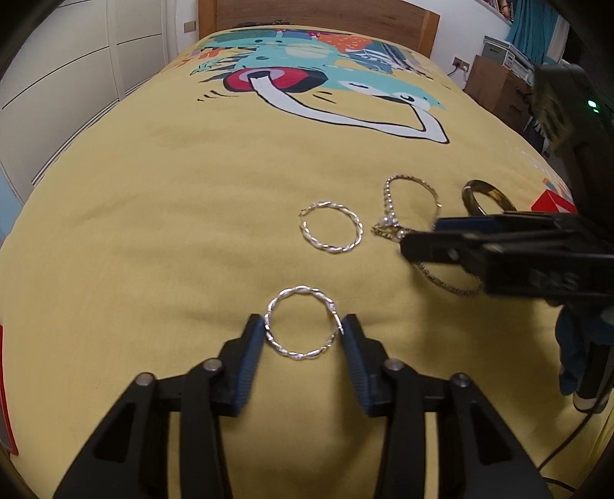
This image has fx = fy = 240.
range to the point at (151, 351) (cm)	9.8
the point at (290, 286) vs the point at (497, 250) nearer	point at (497, 250)
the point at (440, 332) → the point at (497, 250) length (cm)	6.8
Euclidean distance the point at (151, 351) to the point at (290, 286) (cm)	8.4
